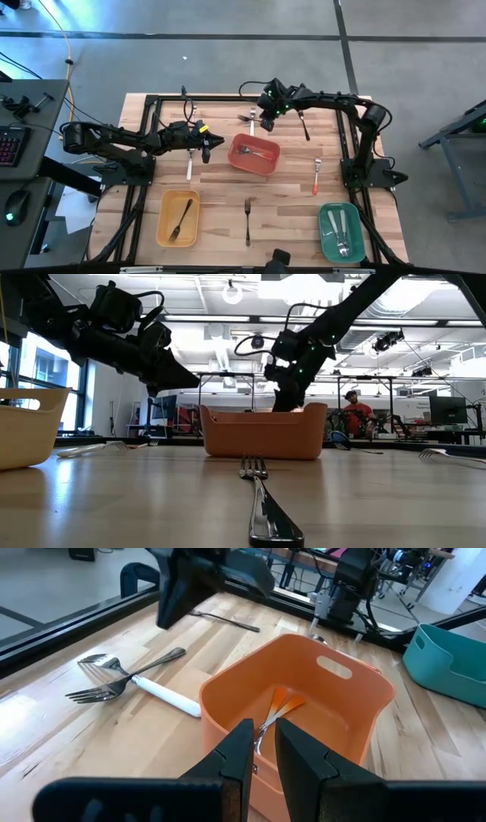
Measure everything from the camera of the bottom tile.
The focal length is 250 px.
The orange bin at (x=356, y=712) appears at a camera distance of 30.8cm.
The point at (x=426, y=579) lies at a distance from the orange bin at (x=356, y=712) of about 542.2cm.
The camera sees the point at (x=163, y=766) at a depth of 22.1cm.
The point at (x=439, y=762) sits 31.1cm from the camera.
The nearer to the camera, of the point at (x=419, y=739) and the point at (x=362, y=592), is the point at (x=419, y=739).
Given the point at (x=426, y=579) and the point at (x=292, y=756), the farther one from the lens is the point at (x=426, y=579).
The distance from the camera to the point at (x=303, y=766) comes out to 7.0cm.
